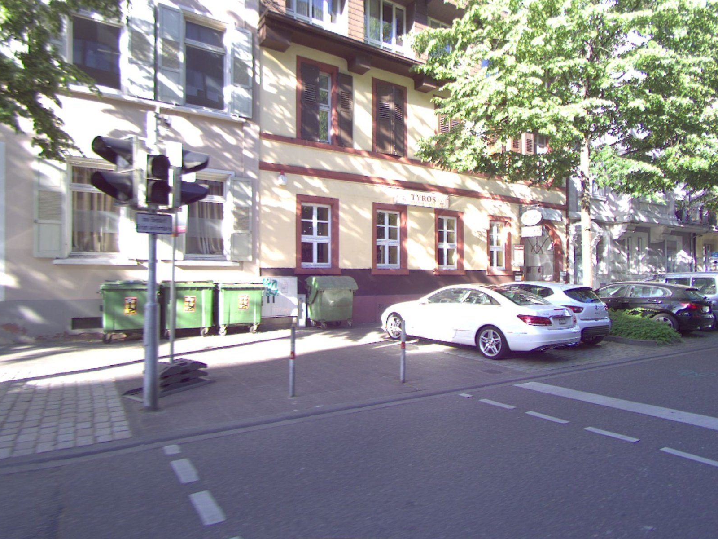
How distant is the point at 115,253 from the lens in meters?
10.7

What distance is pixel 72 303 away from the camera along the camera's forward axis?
988 centimetres

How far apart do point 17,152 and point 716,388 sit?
13.4 m

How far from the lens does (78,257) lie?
33.2ft

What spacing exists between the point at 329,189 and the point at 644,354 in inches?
357

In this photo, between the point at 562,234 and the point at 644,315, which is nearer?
the point at 644,315

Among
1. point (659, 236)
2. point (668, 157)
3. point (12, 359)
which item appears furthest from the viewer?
point (659, 236)

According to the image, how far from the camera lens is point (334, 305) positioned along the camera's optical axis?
1252 centimetres

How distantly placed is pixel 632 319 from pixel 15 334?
14666 millimetres

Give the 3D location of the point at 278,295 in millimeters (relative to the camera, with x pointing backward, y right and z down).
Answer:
(-12282, -2258, 698)

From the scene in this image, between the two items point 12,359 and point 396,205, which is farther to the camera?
point 396,205

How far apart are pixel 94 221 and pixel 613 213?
2256cm

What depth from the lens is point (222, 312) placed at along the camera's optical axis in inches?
433

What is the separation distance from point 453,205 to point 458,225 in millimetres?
763

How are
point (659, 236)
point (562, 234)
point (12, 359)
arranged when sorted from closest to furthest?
point (12, 359) → point (562, 234) → point (659, 236)

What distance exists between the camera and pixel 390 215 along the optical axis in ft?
52.0

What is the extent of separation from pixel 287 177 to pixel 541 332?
8.13 meters

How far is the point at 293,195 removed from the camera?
1302cm

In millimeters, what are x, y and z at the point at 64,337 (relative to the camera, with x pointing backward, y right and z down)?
(-9759, -6692, 1480)

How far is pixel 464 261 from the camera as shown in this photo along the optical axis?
16925mm

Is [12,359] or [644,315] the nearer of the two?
[12,359]

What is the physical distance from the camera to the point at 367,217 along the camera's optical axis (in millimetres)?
14504

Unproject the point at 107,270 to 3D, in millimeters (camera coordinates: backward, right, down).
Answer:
(-10289, -5985, 14)
